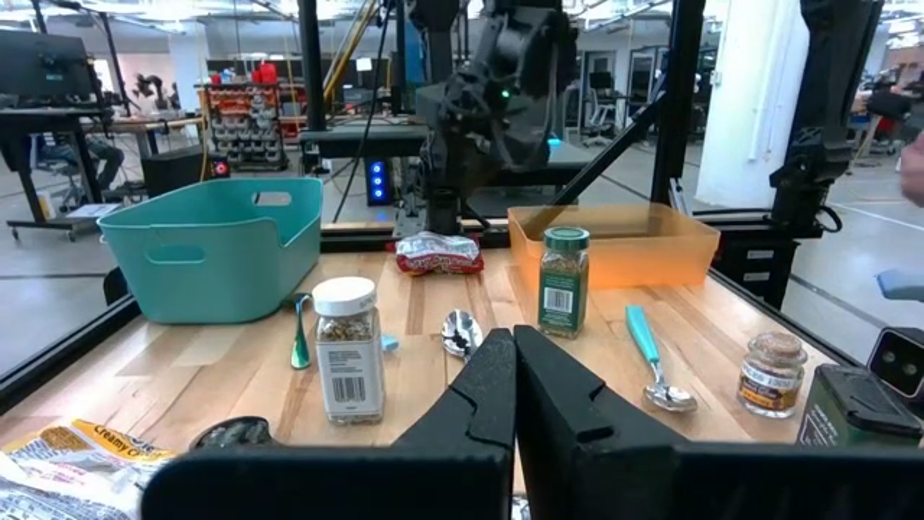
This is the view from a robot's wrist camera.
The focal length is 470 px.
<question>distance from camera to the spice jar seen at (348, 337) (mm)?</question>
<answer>About 334 mm</answer>
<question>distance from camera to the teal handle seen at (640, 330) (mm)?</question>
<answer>About 467 mm</answer>
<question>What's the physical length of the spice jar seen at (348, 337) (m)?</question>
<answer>About 0.112 m</answer>
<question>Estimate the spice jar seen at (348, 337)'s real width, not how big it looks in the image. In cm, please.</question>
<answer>About 4.5 cm</answer>
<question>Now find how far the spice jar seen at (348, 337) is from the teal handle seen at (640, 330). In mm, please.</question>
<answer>About 290 mm</answer>
